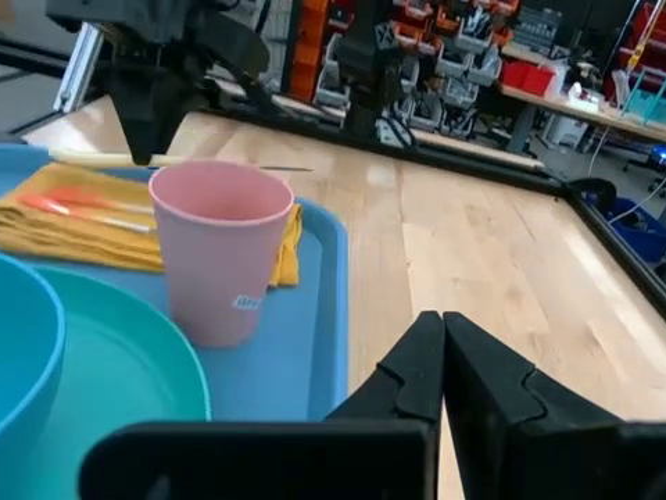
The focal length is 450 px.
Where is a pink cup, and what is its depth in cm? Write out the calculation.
Location: (224, 203)
Edges: (215, 161), (246, 336)
Span in the image = √((246 − 215)² + (336 − 161)²) = 178 px
Actual span ≈ 11.6 cm
Distance from the camera = focal length × actual span ÷ span in the image = 450 × 11.6 ÷ 178 = 29.3 cm
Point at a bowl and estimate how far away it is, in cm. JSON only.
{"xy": [6, 307], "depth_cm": 20.3}
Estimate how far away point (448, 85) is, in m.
2.10
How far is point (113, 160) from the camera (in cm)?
40.3
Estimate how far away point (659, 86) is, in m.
2.42
